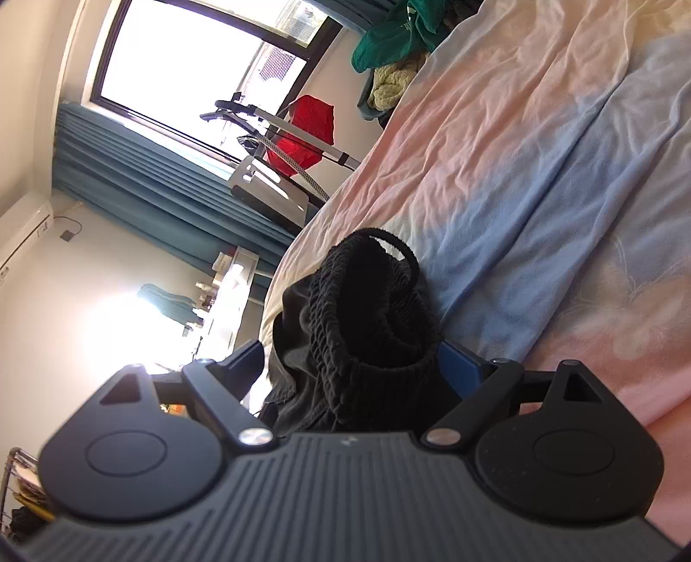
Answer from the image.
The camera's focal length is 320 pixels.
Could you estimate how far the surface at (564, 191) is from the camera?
Somewhere near 0.21 m.
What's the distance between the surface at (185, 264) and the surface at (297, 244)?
About 1.78 m.
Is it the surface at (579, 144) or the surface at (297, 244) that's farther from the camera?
The surface at (297, 244) is more distant.
